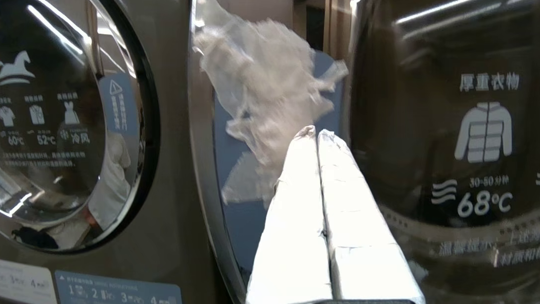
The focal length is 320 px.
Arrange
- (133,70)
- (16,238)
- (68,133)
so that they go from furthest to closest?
(16,238)
(68,133)
(133,70)

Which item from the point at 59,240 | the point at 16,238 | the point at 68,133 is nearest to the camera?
the point at 68,133

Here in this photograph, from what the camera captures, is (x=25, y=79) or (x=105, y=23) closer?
(x=105, y=23)

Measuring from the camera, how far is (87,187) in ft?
2.161

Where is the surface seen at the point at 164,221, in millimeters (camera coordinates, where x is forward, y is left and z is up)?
(561, 180, -119)

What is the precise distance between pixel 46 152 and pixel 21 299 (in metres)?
0.382

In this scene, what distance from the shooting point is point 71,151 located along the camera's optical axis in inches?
24.97

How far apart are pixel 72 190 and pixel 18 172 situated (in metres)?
0.129

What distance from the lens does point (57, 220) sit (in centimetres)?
67.0

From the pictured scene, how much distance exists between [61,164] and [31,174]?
0.101 meters

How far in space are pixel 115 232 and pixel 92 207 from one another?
7.0cm

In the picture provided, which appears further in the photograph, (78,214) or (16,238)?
(16,238)

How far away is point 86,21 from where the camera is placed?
1.855 ft

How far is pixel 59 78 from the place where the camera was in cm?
61.4

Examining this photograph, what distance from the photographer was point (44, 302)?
28.81 inches

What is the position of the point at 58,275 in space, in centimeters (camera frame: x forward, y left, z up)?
(70.3, 45.0, -26.3)

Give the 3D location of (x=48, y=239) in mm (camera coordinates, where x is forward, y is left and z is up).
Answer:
(690, 460, -183)

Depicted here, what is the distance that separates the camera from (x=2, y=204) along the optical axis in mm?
731

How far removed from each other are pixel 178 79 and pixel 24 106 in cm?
35.6

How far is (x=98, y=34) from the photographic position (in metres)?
0.561

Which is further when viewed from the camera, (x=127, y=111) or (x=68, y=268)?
(x=68, y=268)

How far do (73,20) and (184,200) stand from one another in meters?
0.362

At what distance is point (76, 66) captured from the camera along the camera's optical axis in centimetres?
59.1
